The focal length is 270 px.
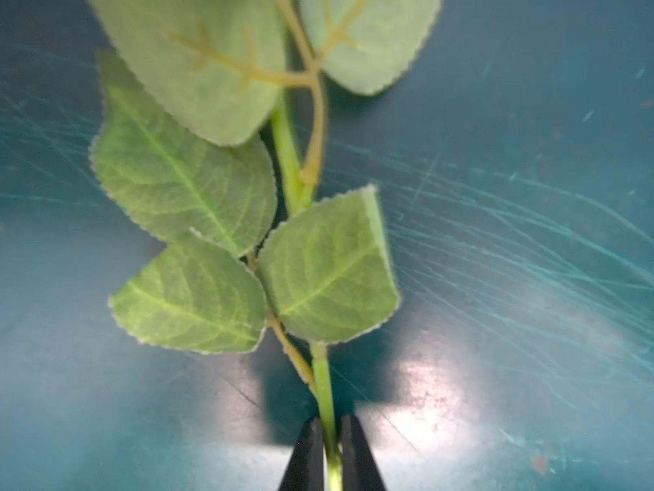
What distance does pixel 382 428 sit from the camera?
9.1 centimetres

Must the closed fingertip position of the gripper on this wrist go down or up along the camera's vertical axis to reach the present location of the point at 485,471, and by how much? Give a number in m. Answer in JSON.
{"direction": "down", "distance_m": 0.020}

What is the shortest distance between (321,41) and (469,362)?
9.4 centimetres

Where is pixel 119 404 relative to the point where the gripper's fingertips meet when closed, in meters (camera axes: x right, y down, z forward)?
(-0.074, -0.004, 0.002)

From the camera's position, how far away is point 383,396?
0.09 m

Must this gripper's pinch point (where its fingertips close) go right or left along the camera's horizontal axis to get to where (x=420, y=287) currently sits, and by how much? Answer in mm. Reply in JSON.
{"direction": "right", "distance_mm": 26}

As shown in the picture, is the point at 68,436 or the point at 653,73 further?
the point at 68,436

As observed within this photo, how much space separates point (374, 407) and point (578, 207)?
0.277 ft

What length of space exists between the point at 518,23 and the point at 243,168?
7.8cm

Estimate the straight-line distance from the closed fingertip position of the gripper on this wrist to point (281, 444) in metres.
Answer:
0.02

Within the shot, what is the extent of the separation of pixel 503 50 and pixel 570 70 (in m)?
0.02

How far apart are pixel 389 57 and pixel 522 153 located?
4.5 cm

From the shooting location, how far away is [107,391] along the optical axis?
93 millimetres

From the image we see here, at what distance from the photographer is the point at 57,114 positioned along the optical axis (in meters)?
0.08

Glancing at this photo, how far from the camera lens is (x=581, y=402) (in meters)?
0.09

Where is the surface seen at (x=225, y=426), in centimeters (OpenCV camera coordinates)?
(-3.5, 5.9, 9.3)

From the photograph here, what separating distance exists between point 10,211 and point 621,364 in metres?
0.20

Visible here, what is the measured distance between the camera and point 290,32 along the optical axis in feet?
0.22

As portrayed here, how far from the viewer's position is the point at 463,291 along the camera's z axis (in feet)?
0.27

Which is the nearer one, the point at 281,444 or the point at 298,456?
the point at 298,456

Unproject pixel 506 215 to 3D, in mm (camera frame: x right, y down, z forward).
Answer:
(52, -8, 79)

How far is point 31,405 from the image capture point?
0.10 meters

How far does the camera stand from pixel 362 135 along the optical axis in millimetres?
77

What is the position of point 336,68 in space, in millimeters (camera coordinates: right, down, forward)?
(2, -38, 66)

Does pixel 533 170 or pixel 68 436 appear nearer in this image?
pixel 533 170
